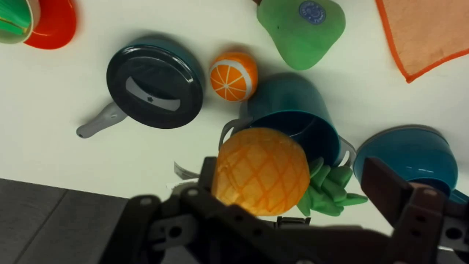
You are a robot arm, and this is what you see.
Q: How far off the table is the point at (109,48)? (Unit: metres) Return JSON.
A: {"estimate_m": 0.000}
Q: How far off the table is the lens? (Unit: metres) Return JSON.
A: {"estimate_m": 0.297}
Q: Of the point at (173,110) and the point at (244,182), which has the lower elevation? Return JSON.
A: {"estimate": "point at (173,110)"}
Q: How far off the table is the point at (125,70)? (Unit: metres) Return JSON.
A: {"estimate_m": 0.030}
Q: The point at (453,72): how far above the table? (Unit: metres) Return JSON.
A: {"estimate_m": 0.000}
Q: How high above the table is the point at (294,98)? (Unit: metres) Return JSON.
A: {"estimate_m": 0.054}
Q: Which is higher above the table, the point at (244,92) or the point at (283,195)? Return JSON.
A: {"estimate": "point at (283,195)"}
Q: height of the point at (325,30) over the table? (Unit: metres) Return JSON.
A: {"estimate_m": 0.050}
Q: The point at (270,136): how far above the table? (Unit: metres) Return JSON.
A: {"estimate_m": 0.107}
